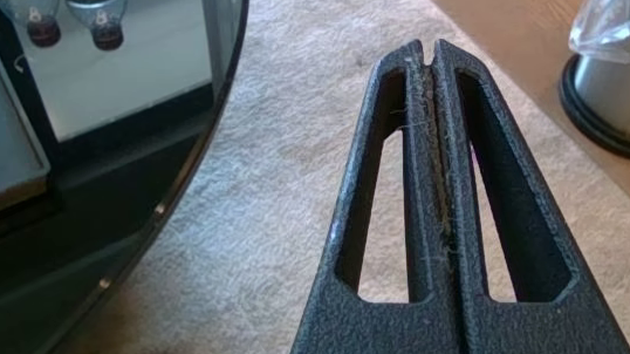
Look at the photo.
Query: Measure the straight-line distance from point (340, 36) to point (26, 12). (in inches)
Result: 26.6 inches
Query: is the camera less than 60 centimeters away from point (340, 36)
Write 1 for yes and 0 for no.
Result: 0
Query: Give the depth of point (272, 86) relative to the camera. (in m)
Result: 1.105 meters
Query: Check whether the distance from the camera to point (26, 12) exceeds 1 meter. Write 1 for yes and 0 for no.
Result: 0
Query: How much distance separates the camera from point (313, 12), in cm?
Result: 120.7 centimeters
